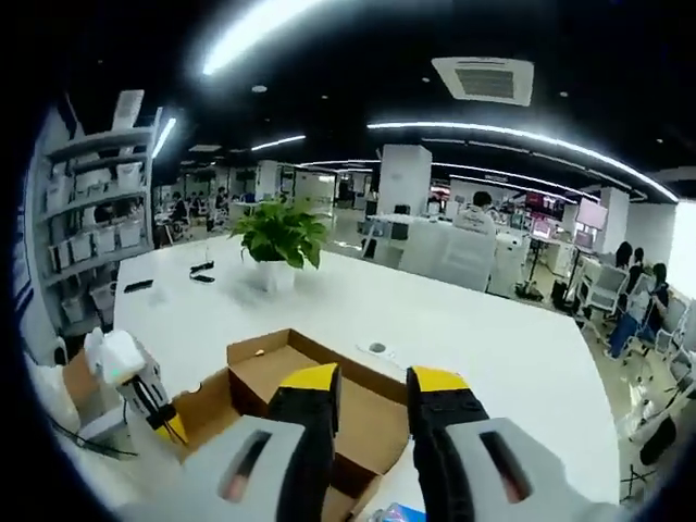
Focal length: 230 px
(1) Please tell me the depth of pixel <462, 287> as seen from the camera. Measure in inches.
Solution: roughly 37.8 in
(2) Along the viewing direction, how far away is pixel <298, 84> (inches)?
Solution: roughly 85.5 in
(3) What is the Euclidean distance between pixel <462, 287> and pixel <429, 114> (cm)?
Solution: roughly 312.9 cm
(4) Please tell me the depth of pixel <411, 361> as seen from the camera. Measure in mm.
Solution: roughly 502 mm
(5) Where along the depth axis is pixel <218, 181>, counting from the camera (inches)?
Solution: roughly 187.0 in
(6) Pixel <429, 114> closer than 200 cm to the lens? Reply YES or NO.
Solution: NO
